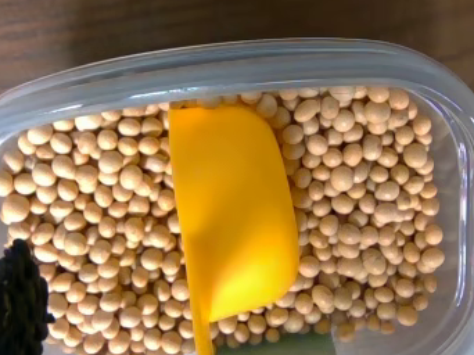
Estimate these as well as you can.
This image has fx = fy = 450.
the scoop @ (x=230, y=178) z distance from camera (centimeters) = 13.0
